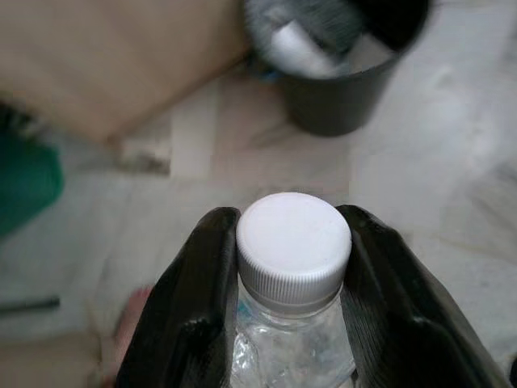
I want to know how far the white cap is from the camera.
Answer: 8 centimetres
